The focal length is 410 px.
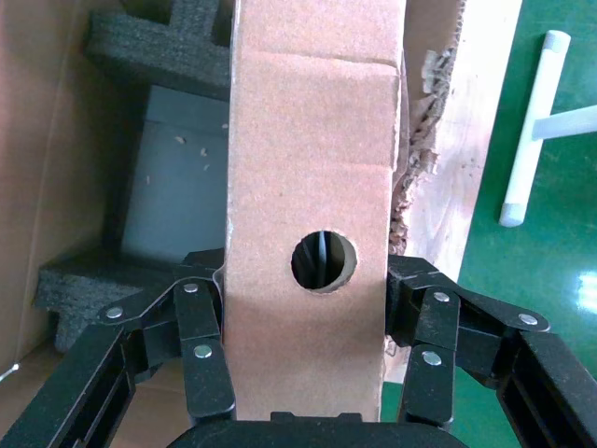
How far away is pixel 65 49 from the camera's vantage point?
1.139 feet

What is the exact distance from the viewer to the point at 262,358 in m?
0.126

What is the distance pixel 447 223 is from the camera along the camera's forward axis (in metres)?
1.199

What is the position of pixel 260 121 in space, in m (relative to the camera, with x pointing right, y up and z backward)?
(-0.011, 0.030, -0.119)

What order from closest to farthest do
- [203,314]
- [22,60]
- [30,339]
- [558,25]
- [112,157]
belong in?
[203,314] → [22,60] → [30,339] → [112,157] → [558,25]

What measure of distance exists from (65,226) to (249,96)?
15.14 inches

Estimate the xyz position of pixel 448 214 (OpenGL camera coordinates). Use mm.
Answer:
(427, 28, -1196)

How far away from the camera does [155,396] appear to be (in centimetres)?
38.2

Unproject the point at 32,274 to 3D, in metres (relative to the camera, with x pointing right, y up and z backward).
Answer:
(-0.253, -0.048, -0.367)

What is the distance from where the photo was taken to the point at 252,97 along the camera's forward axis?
0.388 ft

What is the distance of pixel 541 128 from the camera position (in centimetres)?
114.8

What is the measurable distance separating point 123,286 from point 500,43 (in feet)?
3.857

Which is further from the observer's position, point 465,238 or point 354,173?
point 465,238

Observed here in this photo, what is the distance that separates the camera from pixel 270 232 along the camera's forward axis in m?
0.122

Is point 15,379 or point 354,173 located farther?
point 15,379

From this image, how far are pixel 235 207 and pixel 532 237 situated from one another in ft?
4.366

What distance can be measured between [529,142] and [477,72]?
24.8 cm

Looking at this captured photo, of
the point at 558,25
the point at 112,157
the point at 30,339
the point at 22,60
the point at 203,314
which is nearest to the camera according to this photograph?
the point at 203,314

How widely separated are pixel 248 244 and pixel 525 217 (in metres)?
1.304

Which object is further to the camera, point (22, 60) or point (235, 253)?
point (22, 60)

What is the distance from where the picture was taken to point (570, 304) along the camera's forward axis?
1.292 m

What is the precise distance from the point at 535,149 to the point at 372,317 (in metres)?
1.265

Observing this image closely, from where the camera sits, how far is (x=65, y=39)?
344mm
